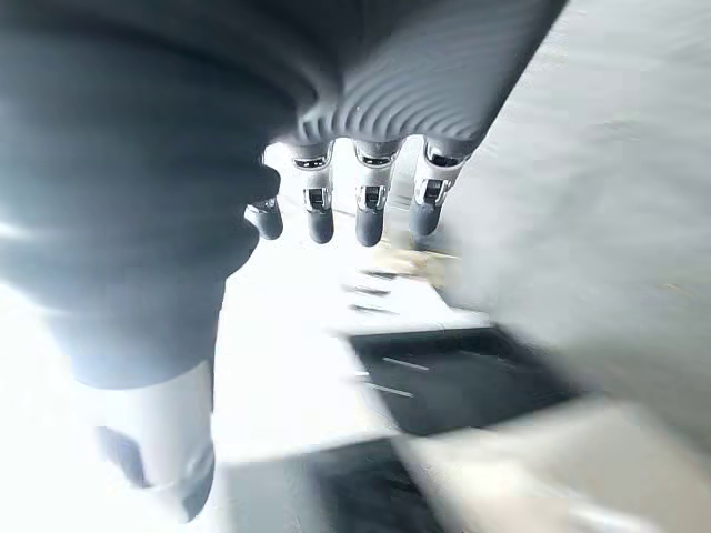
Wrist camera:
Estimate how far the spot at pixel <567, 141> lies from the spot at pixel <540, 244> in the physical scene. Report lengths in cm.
20.2 cm.
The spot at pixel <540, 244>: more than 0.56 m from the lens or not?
Yes.
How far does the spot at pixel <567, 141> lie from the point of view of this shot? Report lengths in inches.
26.8 in.
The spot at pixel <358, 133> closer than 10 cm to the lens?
Yes.
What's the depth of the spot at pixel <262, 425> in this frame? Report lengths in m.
0.472 m.
